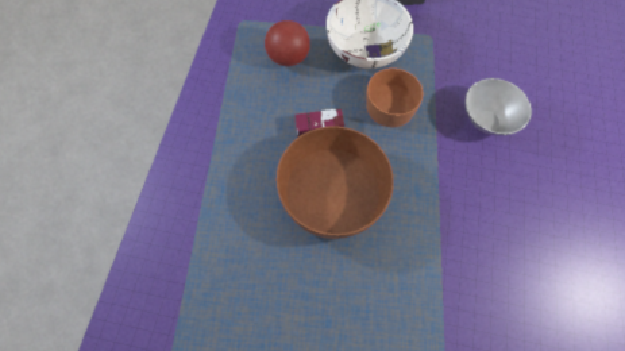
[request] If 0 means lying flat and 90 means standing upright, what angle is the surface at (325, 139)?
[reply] Around 78°
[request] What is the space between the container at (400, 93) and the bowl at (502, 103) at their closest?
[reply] Around 0.06 metres
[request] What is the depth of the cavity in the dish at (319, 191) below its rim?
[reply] Around 0.05 metres
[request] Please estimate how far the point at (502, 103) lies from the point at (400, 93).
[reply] Around 0.14 metres
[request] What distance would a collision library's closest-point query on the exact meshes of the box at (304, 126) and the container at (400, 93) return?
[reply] Around 0.04 metres
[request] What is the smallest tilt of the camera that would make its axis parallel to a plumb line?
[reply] Around 23°
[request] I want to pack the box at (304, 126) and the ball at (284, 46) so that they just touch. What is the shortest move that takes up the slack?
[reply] Around 0.08 metres
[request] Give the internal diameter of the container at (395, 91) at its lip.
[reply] Around 0.07 metres
